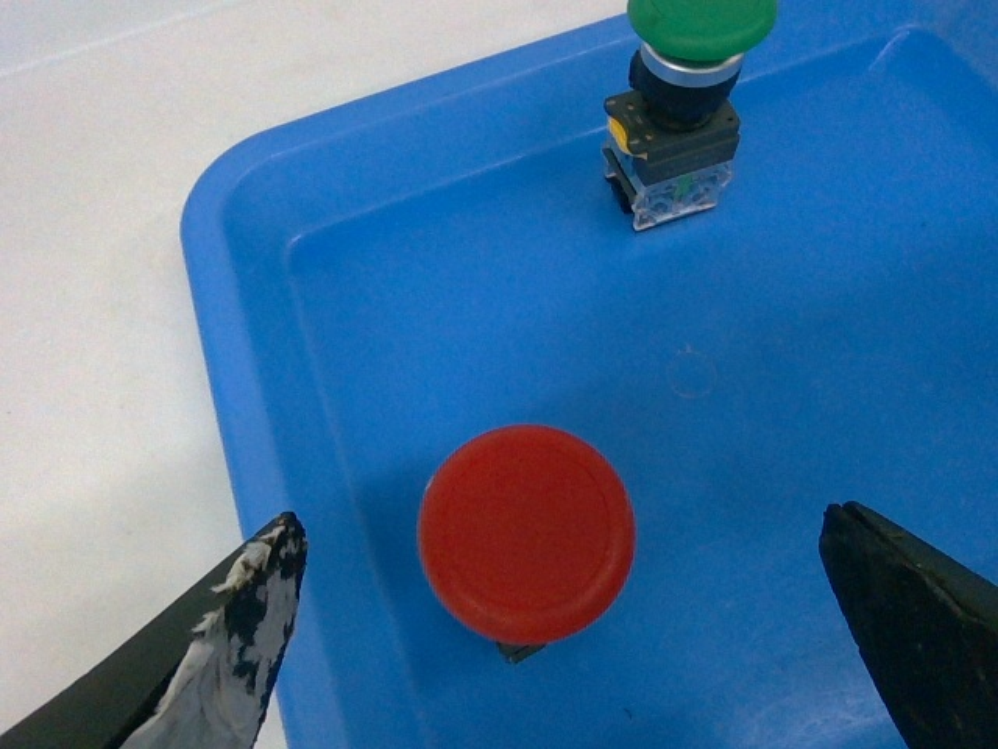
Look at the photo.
Q: Along the gripper's pointing direction, how far is the fingertip plane from the red button @ (x=527, y=534)? Answer in centimeters.
A: 0.7 centimetres
Q: Please report the left/right offset of the red button @ (x=527, y=534) from the gripper. Answer in centimeters.
A: 0.6 centimetres to the left
